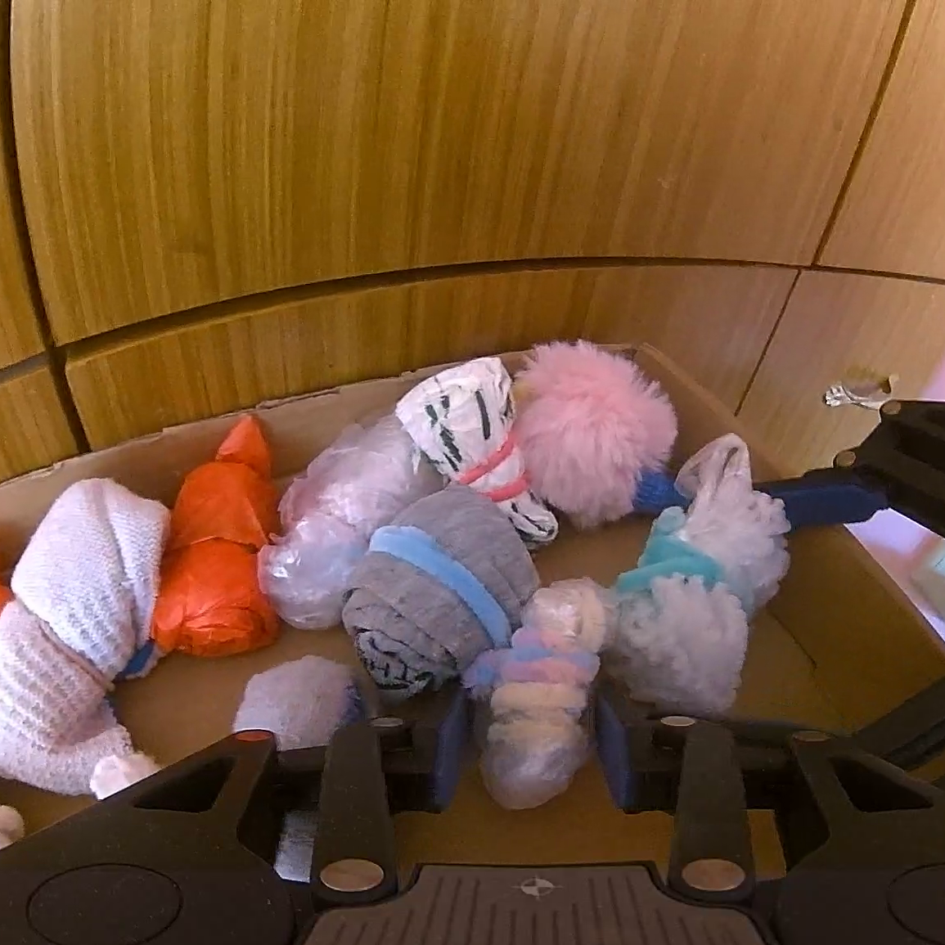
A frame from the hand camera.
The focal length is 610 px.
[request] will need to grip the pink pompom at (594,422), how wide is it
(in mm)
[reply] 50
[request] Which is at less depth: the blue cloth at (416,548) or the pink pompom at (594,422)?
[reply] blue cloth
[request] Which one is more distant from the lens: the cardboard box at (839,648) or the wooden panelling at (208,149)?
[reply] cardboard box
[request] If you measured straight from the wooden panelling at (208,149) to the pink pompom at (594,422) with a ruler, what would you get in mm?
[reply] 142
